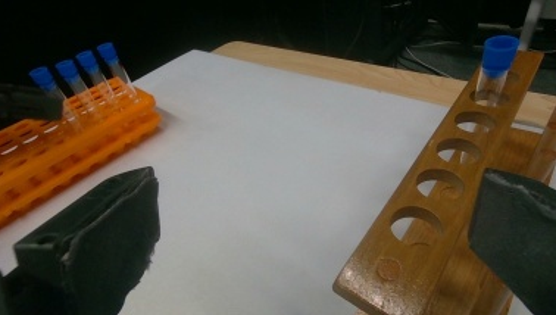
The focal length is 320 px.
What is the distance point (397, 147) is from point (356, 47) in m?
1.42

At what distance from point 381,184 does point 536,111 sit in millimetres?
215

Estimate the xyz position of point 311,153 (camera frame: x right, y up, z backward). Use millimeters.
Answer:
(34, 4, -329)

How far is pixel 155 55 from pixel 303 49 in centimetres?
81.3

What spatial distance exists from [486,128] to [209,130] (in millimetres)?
295

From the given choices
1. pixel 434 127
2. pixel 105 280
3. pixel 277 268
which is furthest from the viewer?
pixel 434 127

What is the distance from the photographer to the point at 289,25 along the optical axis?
1.61 meters

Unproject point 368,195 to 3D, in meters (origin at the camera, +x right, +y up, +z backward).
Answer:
(0.078, -0.032, -0.273)

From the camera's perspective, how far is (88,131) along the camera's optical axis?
1.169ft

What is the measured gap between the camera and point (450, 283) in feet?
0.63

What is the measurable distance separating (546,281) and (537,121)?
13.88 inches

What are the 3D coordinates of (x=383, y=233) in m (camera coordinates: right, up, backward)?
(0.048, -0.035, -0.145)

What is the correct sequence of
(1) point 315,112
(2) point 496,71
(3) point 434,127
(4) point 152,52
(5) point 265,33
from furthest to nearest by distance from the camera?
1. (5) point 265,33
2. (4) point 152,52
3. (1) point 315,112
4. (3) point 434,127
5. (2) point 496,71

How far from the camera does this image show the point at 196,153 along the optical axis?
1.204ft

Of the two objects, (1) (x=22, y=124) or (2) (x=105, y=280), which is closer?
(2) (x=105, y=280)

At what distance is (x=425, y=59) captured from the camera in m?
1.72

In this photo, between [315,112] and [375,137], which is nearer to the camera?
[375,137]

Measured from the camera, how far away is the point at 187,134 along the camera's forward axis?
1.317ft

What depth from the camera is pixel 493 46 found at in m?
0.18

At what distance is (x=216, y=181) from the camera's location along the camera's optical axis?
0.32 metres

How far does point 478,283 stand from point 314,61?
430 mm

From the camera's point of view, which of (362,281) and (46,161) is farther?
(46,161)

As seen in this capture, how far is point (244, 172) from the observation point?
32.6cm
